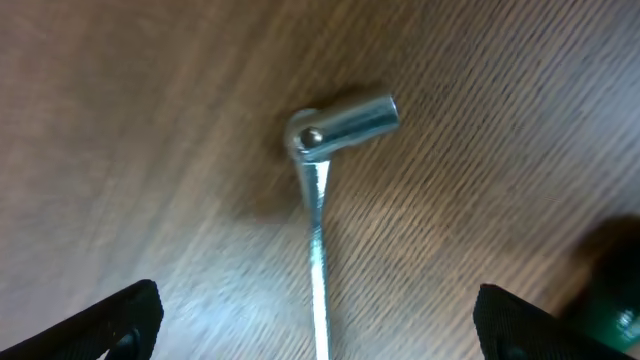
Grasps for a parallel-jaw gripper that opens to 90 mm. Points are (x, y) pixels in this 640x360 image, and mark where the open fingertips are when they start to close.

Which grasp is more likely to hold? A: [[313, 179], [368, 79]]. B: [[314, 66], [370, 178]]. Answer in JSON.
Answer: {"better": "B", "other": "slips"}

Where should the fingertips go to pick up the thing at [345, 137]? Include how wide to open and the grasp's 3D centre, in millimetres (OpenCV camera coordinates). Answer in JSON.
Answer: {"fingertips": [[320, 70], [359, 190]], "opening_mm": 43, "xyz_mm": [8, -16, 112]}

